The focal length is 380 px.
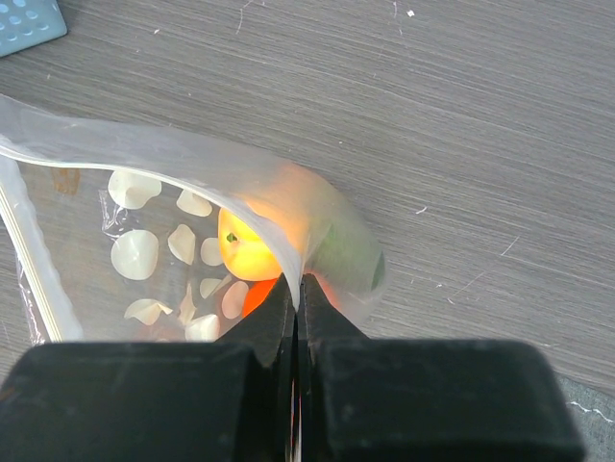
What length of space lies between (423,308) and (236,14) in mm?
345

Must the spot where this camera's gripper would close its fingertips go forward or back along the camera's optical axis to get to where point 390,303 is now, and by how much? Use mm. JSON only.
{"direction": "forward", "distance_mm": 199}

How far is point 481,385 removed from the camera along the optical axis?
0.105 ft

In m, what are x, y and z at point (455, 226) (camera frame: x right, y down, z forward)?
(0.148, -0.008, 0.362)

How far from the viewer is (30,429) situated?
0.030 meters

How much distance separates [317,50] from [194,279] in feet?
0.841

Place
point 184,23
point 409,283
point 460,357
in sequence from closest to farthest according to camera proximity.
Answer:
point 460,357
point 409,283
point 184,23

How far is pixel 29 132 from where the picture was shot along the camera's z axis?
1.157 feet

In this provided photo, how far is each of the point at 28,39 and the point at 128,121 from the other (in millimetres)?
120

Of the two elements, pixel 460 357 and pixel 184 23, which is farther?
pixel 184 23

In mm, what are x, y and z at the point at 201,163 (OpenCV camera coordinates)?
(-94, -67, 353)

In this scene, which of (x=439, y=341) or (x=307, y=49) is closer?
(x=439, y=341)

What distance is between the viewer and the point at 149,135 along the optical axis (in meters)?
0.359

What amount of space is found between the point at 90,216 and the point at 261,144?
0.170 meters

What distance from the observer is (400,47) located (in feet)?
1.269

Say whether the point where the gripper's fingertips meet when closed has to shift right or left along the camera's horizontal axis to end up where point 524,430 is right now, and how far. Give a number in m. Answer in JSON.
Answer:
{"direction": "right", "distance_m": 0.020}

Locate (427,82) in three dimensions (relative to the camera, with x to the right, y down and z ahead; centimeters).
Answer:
(12.7, -15.6, 38.3)

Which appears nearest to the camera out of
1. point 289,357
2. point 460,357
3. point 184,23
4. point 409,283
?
point 460,357

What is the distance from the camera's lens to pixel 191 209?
32.8 cm

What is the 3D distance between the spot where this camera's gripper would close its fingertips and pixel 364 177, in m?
0.236

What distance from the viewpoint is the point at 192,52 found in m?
0.374

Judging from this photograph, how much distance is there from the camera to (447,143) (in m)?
0.374

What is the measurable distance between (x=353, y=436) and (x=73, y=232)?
0.374m

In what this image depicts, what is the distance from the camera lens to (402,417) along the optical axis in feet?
0.100

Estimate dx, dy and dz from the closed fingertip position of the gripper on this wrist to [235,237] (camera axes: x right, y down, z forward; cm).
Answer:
(-4.1, -1.7, 9.4)

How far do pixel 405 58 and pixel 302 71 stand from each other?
108mm

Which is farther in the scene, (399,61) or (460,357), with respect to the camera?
(399,61)
